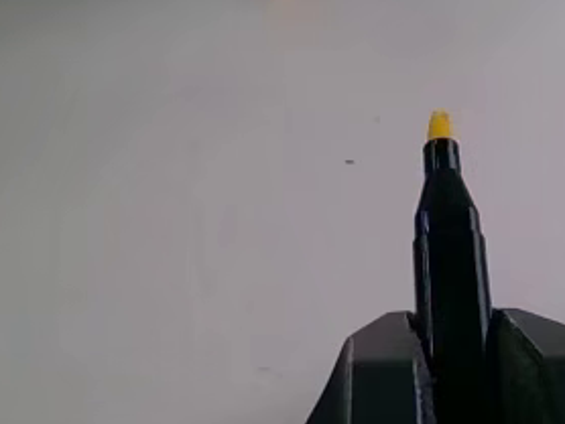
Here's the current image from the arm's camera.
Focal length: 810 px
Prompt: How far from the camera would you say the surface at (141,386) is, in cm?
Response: 20.7 cm.

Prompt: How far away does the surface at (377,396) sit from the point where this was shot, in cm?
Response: The camera is 7.1 cm from the surface at (377,396).

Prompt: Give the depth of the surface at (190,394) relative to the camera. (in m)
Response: 0.207 m from the camera.

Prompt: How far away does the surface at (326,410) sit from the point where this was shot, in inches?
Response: 2.8 in.

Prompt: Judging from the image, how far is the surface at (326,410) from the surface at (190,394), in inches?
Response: About 5.5 in.

